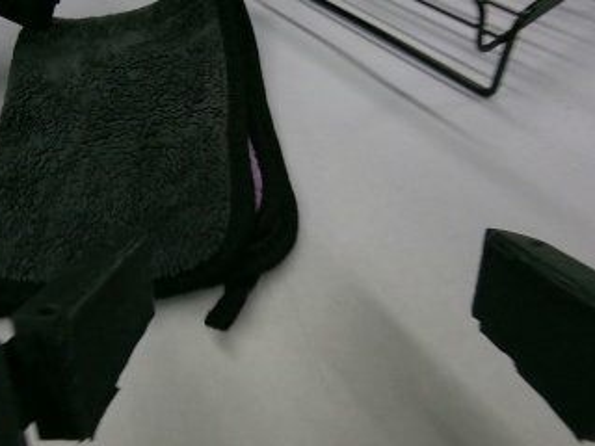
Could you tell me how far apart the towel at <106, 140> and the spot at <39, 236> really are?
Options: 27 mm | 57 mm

57 mm

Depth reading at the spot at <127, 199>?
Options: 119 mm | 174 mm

174 mm

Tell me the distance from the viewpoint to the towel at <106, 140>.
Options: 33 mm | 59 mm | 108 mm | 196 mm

196 mm

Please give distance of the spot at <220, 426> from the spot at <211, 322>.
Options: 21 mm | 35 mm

35 mm

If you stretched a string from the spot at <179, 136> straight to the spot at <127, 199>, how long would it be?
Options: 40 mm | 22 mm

40 mm

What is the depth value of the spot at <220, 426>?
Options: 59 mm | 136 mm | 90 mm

136 mm

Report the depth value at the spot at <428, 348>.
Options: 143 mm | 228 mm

143 mm

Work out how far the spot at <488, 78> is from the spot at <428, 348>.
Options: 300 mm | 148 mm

148 mm

